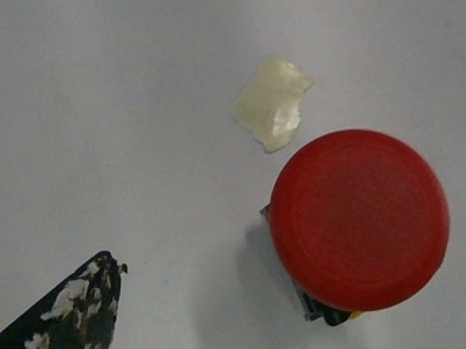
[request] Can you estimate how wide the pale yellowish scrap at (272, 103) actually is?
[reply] 22 mm
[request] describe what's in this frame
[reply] A round red button-like top on a darker base sits on a pale surface near a small yellowish scrap, with a worn black tip poking in at the lower left.
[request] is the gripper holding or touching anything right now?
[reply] No, it doesn't look like it's holding or touching anything.
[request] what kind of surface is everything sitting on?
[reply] a plain pale grey-white surface
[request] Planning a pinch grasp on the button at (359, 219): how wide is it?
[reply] 36 mm
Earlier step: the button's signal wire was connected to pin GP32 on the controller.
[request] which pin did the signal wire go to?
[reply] It went to pin GP32.
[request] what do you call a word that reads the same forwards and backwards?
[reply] It's called a palindrome.
